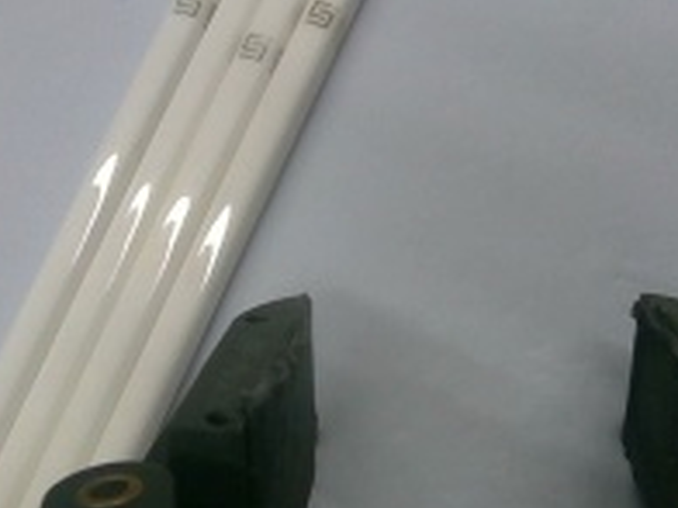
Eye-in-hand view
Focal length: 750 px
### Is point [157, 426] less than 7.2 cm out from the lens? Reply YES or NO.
NO

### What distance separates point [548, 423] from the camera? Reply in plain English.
The distance between the lens and point [548, 423] is 10.5 cm.

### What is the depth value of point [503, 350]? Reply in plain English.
The camera is separated from point [503, 350] by 11.0 cm.

